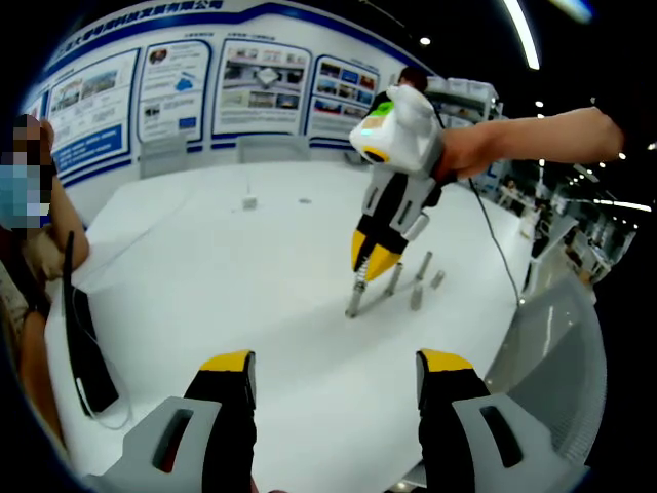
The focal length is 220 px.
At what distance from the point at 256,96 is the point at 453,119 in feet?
7.38

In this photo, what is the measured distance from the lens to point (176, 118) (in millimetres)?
1308

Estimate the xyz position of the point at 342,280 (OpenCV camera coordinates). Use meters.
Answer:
(0.017, 0.048, 0.354)

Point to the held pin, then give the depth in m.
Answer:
(356, 298), 0.267 m

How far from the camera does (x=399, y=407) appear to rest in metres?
0.18

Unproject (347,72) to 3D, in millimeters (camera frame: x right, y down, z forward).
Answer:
(182, -2123, 1936)

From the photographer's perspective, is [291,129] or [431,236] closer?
[431,236]

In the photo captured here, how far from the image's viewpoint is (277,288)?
1.037 ft

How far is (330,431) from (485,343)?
27.1 centimetres

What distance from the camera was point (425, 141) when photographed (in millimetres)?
159

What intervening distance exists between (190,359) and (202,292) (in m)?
0.11

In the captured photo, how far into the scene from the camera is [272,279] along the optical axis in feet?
1.08

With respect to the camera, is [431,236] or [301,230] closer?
[301,230]

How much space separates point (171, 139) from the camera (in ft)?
4.27

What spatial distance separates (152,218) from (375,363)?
0.60 m

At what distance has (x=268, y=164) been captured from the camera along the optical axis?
40.13 inches

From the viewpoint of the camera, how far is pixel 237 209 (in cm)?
52.1

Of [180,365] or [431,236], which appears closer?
[180,365]
